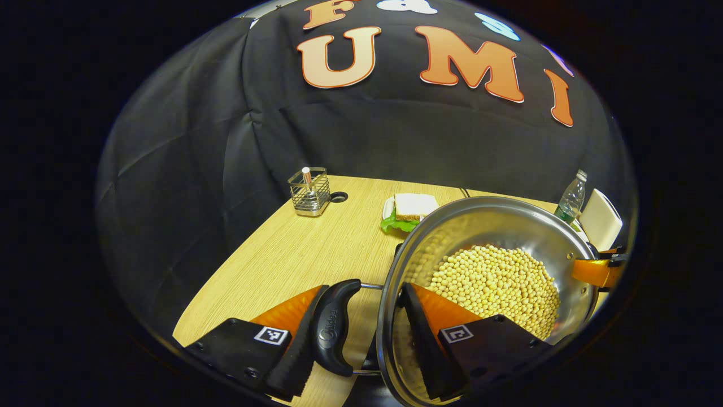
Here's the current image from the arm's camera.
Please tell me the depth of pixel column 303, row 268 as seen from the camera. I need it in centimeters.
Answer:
Approximately 32.4 cm.
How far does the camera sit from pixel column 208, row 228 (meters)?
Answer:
Approximately 0.574 m.
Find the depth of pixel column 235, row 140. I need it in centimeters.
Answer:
Approximately 57.7 cm.
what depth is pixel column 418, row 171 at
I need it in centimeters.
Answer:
Approximately 58.8 cm.
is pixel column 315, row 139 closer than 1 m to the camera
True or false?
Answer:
True.
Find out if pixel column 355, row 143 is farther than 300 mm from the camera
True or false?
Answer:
True.
